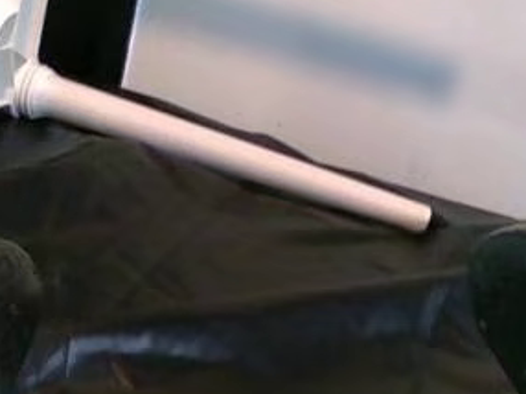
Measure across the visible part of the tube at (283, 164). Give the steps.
Actual span ≈ 33.7 cm
Edges: (14, 85), (429, 208)
Span in pixels = sqrt((429 - 14)^2 + (208 - 85)^2) = 433 px
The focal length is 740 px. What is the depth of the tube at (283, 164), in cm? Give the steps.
Distance = focal length * actual span / span in pixels = 740 * 33.7 / 433 = 57.6 cm
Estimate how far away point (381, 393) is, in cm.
35.2
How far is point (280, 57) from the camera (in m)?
0.754
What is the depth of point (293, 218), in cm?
54.3
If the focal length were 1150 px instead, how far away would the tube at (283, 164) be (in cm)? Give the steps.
Distance = focal length * actual span / span in pixels = 1150 * 33.7 / 433 = 89.5 cm
